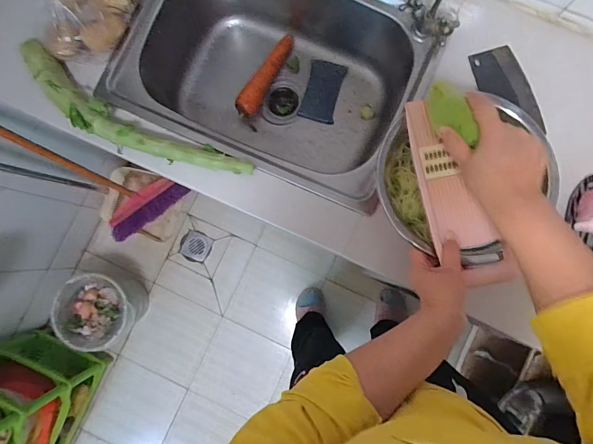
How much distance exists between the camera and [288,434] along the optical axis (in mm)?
307

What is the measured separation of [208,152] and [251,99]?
254 mm

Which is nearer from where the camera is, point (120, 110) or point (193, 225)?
point (120, 110)

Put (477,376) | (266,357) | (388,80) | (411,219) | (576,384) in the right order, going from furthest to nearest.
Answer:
(266,357) > (477,376) > (388,80) > (411,219) > (576,384)

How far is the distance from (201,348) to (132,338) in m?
0.262

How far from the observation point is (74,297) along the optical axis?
122.1cm

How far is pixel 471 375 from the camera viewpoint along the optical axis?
3.872 ft

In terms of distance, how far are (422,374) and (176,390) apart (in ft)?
3.951

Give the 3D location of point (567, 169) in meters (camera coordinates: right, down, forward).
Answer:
(0.546, -0.106, 0.722)

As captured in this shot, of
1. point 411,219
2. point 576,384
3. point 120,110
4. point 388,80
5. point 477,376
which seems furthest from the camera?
point 477,376

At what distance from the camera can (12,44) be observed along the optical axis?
2.717ft

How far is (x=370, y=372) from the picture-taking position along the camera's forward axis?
39.1 centimetres

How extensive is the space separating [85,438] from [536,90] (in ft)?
5.829

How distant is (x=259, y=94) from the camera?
83.8 cm

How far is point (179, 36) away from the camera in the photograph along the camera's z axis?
0.833 meters

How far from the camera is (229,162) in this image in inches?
24.70

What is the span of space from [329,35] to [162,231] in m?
0.990

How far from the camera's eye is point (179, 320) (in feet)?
4.579

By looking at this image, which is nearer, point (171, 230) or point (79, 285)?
point (79, 285)

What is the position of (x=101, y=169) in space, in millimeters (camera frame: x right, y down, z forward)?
(-778, -210, 1429)

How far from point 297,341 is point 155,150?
0.739 meters

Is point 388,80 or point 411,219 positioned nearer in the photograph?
point 411,219

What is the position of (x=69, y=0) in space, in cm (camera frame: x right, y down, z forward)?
(-39.3, -38.5, 62.3)
